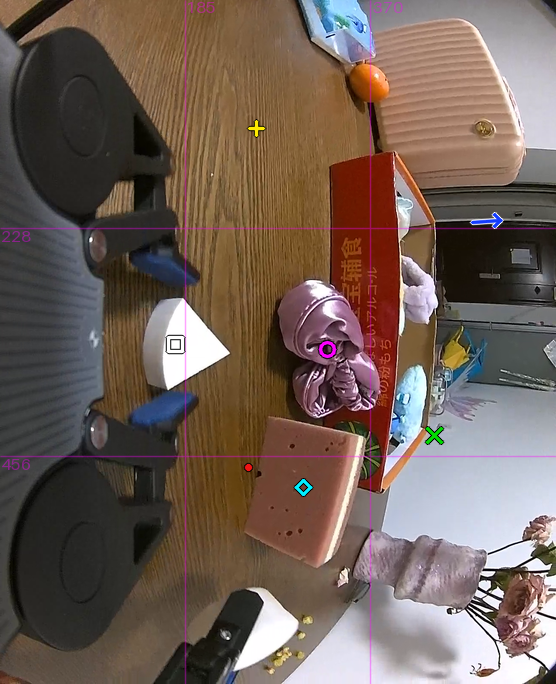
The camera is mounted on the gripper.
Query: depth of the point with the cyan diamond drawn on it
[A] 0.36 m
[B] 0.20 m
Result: B
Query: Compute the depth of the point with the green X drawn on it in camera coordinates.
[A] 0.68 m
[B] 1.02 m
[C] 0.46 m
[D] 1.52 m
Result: D
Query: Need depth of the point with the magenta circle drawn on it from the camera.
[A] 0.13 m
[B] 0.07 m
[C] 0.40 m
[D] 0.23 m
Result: D
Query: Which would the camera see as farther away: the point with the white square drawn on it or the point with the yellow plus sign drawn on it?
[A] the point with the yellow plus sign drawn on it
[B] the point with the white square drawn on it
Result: A
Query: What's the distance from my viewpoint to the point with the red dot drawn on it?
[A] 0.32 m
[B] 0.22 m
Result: B
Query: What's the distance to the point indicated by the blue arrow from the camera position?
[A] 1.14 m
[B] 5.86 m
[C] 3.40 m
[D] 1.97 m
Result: C
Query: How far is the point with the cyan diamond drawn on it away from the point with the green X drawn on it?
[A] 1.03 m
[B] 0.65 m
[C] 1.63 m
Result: C
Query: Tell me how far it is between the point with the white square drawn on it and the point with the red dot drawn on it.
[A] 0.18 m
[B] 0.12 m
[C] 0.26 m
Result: B
